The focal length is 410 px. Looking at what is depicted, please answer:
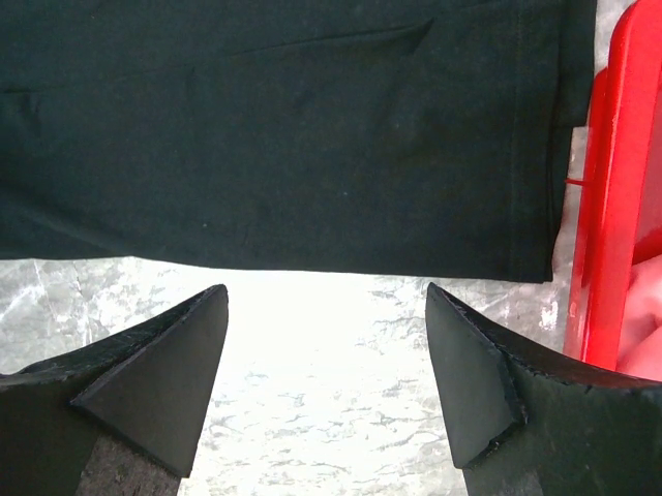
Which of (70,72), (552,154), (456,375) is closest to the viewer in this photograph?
(456,375)

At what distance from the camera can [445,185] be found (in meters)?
0.239

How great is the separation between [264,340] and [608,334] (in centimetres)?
20.6

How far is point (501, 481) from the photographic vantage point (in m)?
0.081

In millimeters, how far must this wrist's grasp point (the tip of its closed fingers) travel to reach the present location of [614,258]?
116

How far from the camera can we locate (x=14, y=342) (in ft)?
1.103

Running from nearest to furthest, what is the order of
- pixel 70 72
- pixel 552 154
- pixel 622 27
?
pixel 622 27 < pixel 552 154 < pixel 70 72

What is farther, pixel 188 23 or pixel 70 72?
pixel 70 72

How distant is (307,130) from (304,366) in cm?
15.9

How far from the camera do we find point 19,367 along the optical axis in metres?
0.341

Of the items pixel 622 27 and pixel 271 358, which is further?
pixel 271 358

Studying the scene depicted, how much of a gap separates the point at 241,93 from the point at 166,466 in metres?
0.216

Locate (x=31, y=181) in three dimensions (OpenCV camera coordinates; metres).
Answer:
(-0.227, -0.048, 0.297)

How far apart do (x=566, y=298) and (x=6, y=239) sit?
1.319 feet

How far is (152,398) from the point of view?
3.59 inches

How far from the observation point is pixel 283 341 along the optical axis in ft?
0.932

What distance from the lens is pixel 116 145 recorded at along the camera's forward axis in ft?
0.911

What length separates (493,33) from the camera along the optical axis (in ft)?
0.710

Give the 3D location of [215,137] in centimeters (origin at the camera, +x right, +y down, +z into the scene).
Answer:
(-8.0, -7.0, 26.2)

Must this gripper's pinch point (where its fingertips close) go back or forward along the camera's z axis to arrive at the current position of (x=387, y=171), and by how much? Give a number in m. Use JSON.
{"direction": "forward", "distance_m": 0.095}

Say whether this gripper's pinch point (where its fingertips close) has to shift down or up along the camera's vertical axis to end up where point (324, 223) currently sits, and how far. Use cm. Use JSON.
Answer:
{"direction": "up", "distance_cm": 3.3}

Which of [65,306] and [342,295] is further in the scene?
[65,306]

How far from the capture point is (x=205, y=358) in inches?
4.94

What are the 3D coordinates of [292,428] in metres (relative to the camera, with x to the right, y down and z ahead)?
(-0.035, 0.134, 0.297)

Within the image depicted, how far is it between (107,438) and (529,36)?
246 mm

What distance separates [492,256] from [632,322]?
7.6cm

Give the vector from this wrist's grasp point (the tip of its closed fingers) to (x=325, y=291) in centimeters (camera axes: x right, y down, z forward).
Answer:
(-0.4, 1.2, 12.1)
